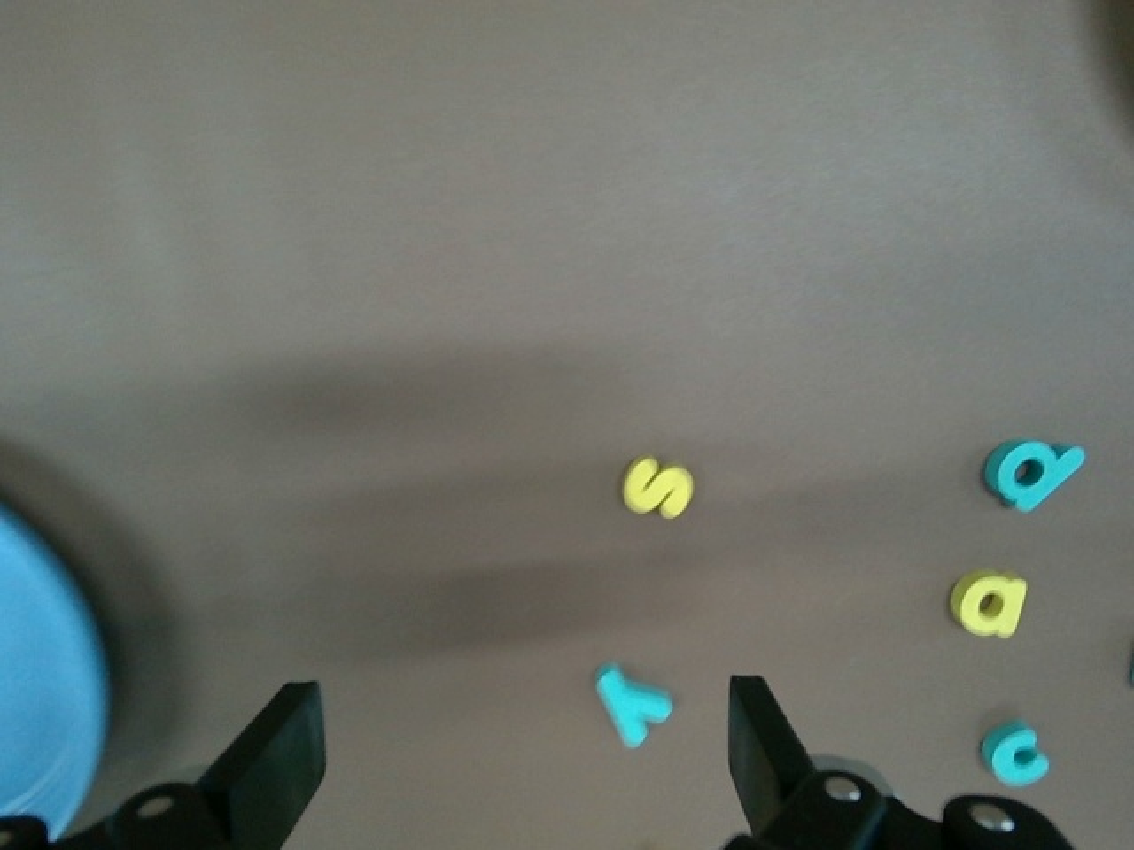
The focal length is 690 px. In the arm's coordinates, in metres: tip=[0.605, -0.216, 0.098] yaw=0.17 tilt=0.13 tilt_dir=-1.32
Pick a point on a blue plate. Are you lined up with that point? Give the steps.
Blue plate: pixel (36, 693)
Spot straight below the gripper: (543, 532)
Offset right in the image ≈ -0.203 m
Offset up in the image ≈ -0.060 m
Image right, in the arm's axes = (cos(yaw), sin(yaw)) = (cos(0.17), sin(0.17)) = (0.986, 0.169)
Image up, in the arm's axes = (-sin(yaw), cos(yaw)) = (-0.169, 0.986)
Move = offset right × image right + offset up × image up = -0.203 × (0.986, 0.169) + (-0.060) × (-0.169, 0.986) = (-0.190, -0.093) m
Goal = tip + move = (0.605, -0.216) + (-0.190, -0.093) = (0.415, -0.309) m
Distance to move = √((-0.190)² + (-0.093)²) = 0.212 m
Lined up (within 0.02 m)? 0.212 ≥ 0.02, so no
